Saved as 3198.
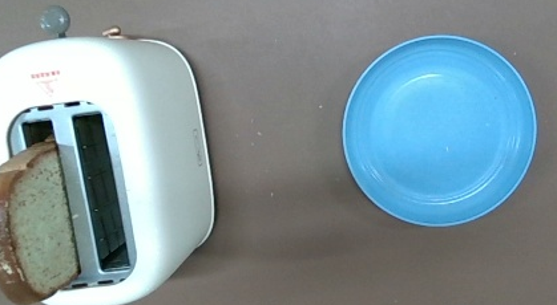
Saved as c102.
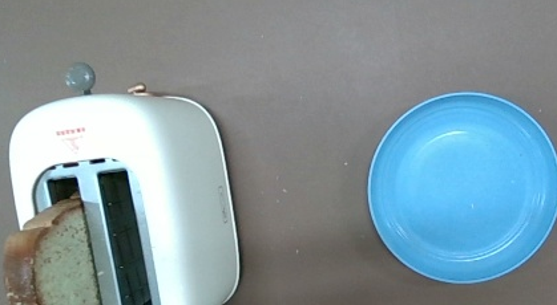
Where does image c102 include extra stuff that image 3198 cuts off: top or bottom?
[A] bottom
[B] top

B

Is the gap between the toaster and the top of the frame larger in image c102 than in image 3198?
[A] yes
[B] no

A

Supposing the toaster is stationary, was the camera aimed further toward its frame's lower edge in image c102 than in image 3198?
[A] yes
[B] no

B

